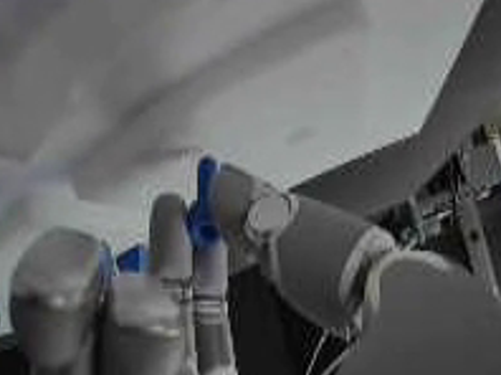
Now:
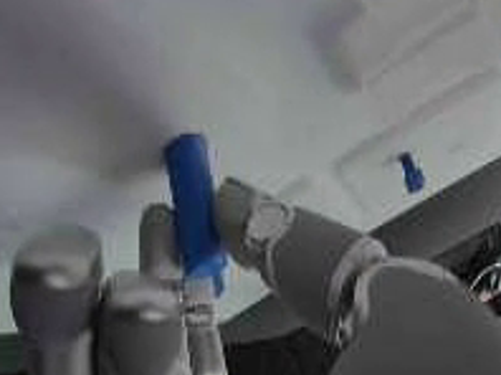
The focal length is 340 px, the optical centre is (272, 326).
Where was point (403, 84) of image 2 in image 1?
[118, 31]
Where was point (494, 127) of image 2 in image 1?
[371, 104]
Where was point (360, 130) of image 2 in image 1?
[75, 122]
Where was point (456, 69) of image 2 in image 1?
out of view
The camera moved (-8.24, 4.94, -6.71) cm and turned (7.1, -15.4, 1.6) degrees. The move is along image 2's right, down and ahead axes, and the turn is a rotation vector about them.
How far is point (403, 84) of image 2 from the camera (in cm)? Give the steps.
In image 1: (118, 31)
Lens distortion: too large to triangulate
Depth by eye ≈ 14.4 cm
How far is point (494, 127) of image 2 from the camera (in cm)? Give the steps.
In image 1: (371, 104)
Lens distortion: too large to triangulate
Depth by eye ≈ 21.0 cm
